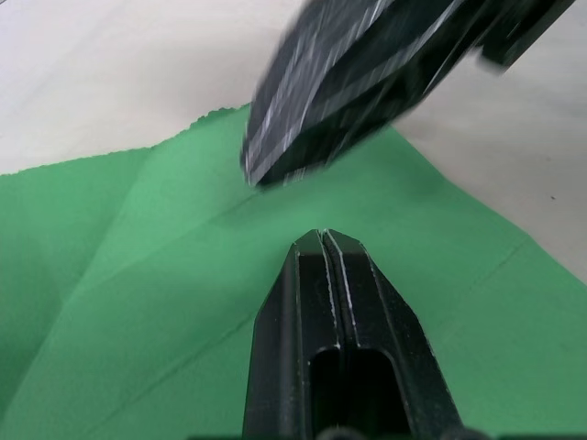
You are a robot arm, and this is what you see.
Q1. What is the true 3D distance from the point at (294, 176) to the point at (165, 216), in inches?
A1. About 1.8 in

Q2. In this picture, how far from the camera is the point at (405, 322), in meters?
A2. About 0.063 m

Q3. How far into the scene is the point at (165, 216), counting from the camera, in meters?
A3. About 0.108 m

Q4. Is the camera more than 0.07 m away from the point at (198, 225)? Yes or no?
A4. Yes

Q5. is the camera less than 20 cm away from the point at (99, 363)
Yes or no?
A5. Yes

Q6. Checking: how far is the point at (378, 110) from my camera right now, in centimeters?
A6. About 8.0 cm

